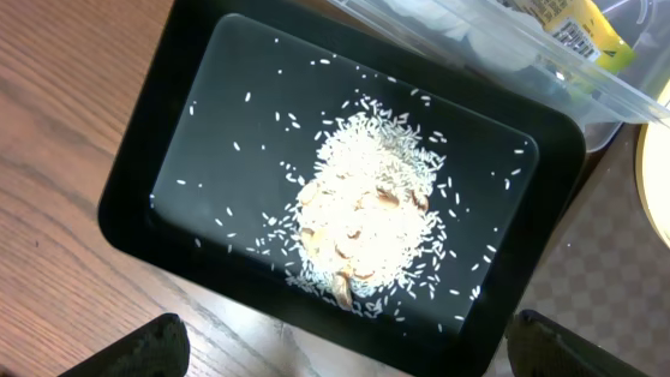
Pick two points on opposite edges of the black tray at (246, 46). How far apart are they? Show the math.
Actual size ≈ 27.5 cm
Edges: (138, 101), (534, 264)
Size in pixels = √((534 − 138)² + (264 − 101)²) = 428 px
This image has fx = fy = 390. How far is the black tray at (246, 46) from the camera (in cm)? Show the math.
Depth = focal length × actual size ÷ size in pixels = 390 × 27.5 ÷ 428 = 25.1 cm
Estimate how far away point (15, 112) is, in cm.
29.1
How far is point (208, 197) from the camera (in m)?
0.285
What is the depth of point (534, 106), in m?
0.241
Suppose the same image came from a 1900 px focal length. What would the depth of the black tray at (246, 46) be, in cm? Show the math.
Depth = focal length × actual size ÷ size in pixels = 1900 × 27.5 ÷ 428 = 122.1 cm
